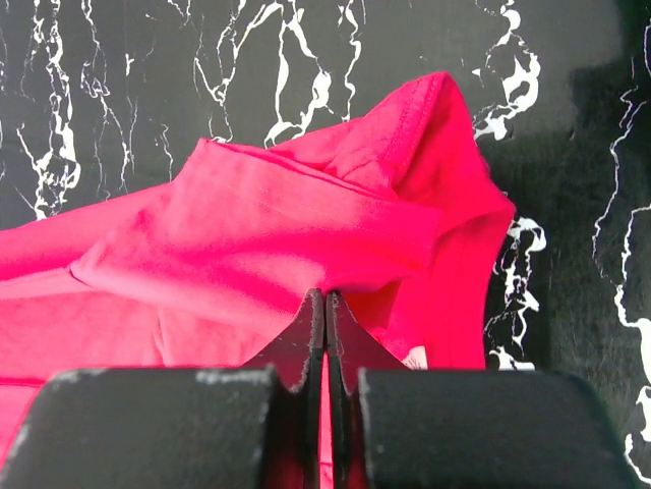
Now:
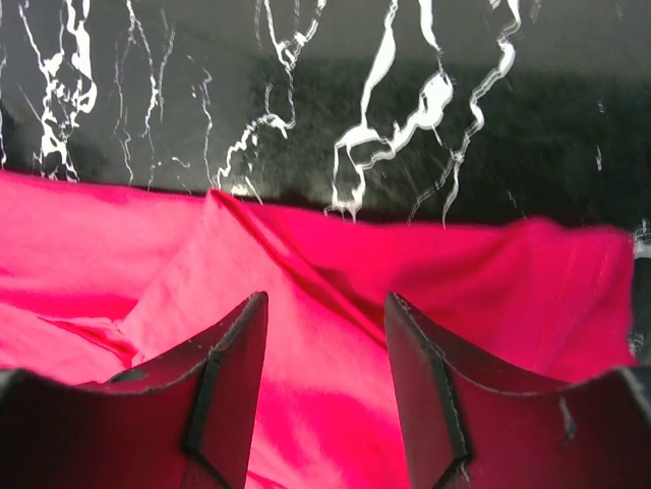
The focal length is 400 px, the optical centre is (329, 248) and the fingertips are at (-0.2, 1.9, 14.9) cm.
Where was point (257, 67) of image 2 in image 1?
[200, 109]
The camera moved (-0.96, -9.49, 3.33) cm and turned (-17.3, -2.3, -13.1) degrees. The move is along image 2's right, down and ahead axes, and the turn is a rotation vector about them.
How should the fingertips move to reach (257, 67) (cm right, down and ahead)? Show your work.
In image 1: (200, 109)
Lens distortion: small
Corrected for the turn = (200, 109) rotated by (17.3, 2.3, 13.1) degrees = (251, -75)
Disparity in y = -75 - 67 = -142 px
Pixels from centre = -75 - 248 = -323 px
Depth = (focal length * move down - pixels from centre * move ahead) / disparity = (400 * (-9.49) - (-323) * 3.33) / (-142) = (-3796 - (-1075.59)) / (-142) = -2720.41 / (-142) = 19.2 cm
Right of the camera = (x - centre x) * depth / focal length = (257 - 329) * 19.2 / 400 = -3.5 cm
Down from the camera = (y - centre y) * depth / focal length = (67 - 248) * 19.2 / 400 = -8.7 cm
Offset = (right, down, depth) - fingertips = (-3.5, -8.7, 19.2) - (-0.2, 1.9, 14.9) = (-3.3, -10.6, 4.3) cm
Would closing now pinch that exact spot? no
